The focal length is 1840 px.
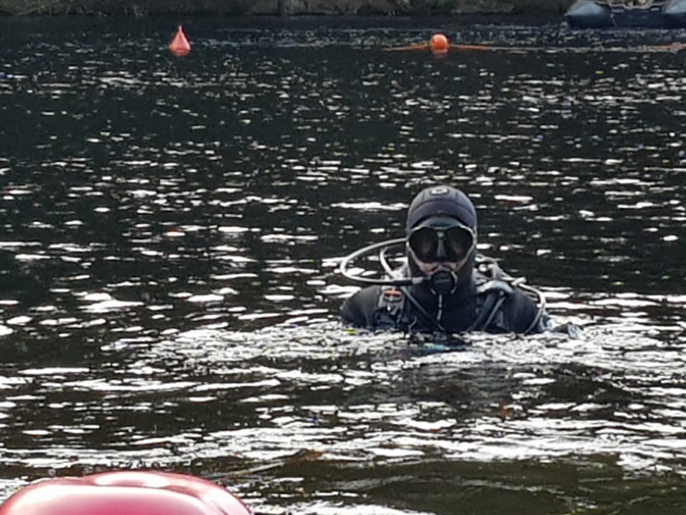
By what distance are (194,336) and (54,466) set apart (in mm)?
4144

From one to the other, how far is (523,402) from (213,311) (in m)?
4.34

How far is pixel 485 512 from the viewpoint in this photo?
1030 centimetres

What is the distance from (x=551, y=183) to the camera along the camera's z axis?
84.3 feet

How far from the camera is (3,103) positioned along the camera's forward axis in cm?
3732

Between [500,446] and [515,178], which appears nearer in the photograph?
[500,446]

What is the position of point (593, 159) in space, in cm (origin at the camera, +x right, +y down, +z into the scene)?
(387, -152, 2846)

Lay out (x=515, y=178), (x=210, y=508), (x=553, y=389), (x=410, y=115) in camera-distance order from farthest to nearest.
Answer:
(x=410, y=115) → (x=515, y=178) → (x=553, y=389) → (x=210, y=508)

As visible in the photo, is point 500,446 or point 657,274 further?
point 657,274

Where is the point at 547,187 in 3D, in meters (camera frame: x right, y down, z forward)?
(2.81, -0.95, 25.19)

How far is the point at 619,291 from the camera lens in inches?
683

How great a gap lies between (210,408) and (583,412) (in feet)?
8.50

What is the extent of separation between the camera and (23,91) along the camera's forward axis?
39.9 meters

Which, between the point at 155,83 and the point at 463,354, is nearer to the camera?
the point at 463,354

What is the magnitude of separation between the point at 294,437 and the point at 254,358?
2.59 m

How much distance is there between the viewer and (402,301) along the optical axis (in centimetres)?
1490

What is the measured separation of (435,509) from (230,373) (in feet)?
12.9

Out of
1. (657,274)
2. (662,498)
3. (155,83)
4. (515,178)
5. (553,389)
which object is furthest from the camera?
(155,83)

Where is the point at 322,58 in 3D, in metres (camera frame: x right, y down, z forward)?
(-0.55, -5.34, 49.61)

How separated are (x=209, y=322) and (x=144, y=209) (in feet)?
24.7

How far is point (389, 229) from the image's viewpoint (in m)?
21.5

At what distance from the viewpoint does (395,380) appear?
1366cm

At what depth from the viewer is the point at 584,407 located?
12.8 meters
